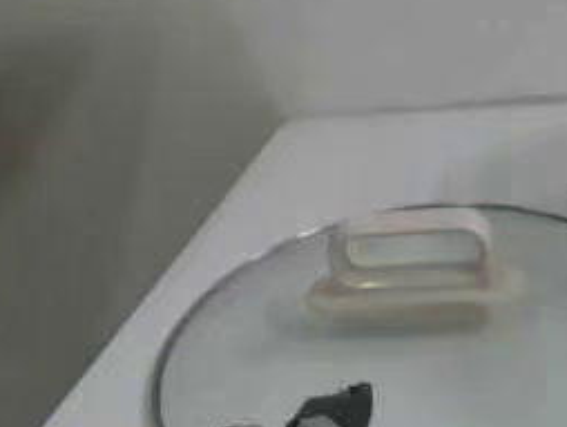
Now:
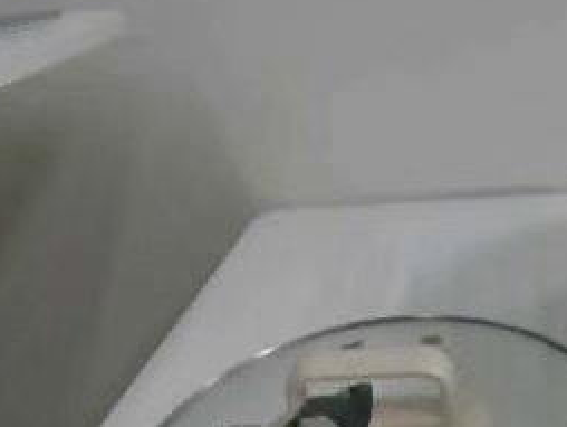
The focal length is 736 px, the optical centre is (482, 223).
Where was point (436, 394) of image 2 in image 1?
[472, 257]
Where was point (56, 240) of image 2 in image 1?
[85, 151]
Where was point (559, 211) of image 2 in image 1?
out of view
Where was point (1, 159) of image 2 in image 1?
[29, 69]
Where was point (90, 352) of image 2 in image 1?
[120, 264]
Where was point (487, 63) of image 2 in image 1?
out of view
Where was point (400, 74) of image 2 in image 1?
out of view
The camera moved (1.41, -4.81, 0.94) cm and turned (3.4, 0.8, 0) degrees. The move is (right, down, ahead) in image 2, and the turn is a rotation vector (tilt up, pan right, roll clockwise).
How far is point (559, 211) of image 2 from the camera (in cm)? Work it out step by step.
In image 1: out of view, so can't triangulate
Estimated depth ~ 68.3 cm
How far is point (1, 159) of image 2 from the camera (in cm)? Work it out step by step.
In image 1: (29, 69)
Lens distortion: too large to triangulate
Estimated depth ~ 72.4 cm
